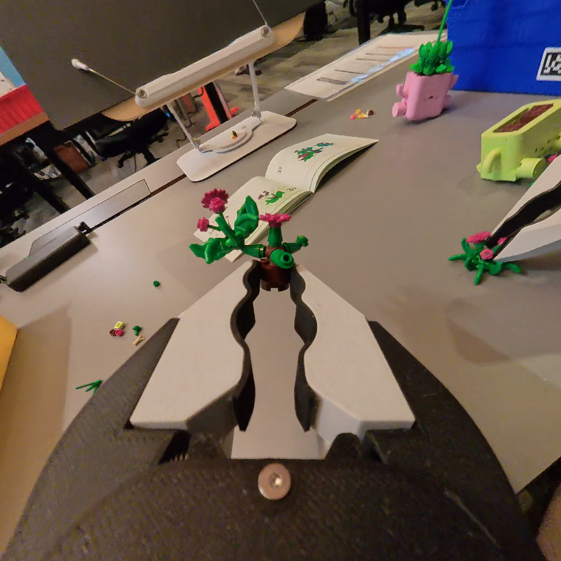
From the viewpoint of this photo, the spot at pixel (313, 2) is 0.402 m away.
The red bin at (7, 105) is at a depth of 1.245 m.
The distance from the red bin at (7, 105) to the white stand at (235, 141) is 1.411 m.
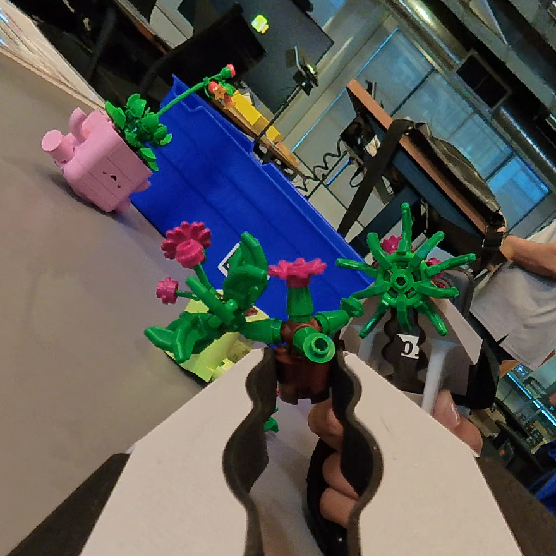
From the viewpoint of this photo, the pink lego pot at (100, 169) is 0.390 m away.
The spot at pixel (115, 12) is at a depth of 2.210 m.
The distance from the blue bin at (231, 191) to the spiky green leaf at (400, 284) is 0.299 m.
